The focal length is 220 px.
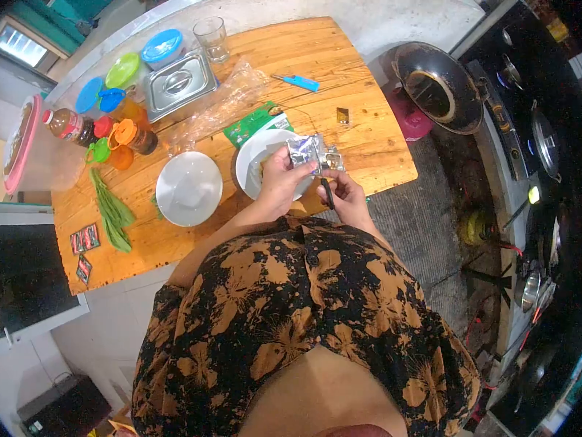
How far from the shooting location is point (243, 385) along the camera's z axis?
0.488 ft

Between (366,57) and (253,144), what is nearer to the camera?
(253,144)

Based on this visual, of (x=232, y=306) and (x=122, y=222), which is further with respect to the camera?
(x=122, y=222)

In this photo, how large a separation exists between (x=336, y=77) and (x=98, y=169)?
729mm

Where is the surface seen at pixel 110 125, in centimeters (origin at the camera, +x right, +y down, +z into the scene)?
(-44.7, -23.8, 38.6)

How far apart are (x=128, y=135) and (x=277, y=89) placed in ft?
1.239

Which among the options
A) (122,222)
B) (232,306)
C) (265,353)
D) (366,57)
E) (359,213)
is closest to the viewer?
(265,353)

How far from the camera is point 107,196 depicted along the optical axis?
0.462 meters

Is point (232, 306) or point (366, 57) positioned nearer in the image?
point (232, 306)

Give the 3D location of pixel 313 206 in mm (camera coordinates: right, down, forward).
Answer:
(50, -28, 505)

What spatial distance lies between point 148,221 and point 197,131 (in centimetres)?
25.7

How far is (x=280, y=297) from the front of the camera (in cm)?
21.1

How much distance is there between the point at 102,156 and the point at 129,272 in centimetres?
31.6

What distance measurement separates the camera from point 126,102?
0.370m

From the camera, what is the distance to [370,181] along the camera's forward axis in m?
0.504

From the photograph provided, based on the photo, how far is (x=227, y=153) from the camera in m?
0.500

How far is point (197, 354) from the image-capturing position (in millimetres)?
168

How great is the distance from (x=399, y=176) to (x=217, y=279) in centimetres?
48.0

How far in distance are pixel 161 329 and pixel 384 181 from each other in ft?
1.736

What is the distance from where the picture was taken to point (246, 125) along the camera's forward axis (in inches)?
18.20

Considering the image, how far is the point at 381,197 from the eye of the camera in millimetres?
1322

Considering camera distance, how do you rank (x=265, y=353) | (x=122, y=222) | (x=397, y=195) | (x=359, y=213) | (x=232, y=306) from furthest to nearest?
(x=397, y=195)
(x=122, y=222)
(x=359, y=213)
(x=232, y=306)
(x=265, y=353)

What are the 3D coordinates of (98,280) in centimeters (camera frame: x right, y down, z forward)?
(-57.7, 18.8, 46.9)
